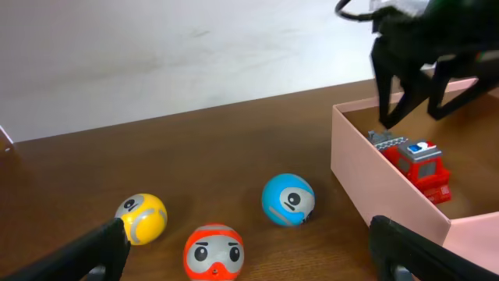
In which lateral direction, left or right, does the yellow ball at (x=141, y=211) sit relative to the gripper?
left
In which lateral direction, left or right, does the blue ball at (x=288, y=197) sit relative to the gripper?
right
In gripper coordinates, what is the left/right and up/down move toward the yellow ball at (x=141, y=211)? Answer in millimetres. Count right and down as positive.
-119, 119
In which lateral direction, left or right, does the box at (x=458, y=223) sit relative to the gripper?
right
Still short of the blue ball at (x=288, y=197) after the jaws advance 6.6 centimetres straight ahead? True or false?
True.
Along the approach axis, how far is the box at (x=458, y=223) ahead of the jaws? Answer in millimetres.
51
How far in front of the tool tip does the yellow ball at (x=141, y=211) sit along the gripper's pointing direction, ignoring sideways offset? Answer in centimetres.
14.3
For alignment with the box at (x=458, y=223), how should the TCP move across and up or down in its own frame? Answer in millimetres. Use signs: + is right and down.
135, 47
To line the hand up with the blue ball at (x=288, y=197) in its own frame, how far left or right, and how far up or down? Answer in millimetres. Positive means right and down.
40, 97
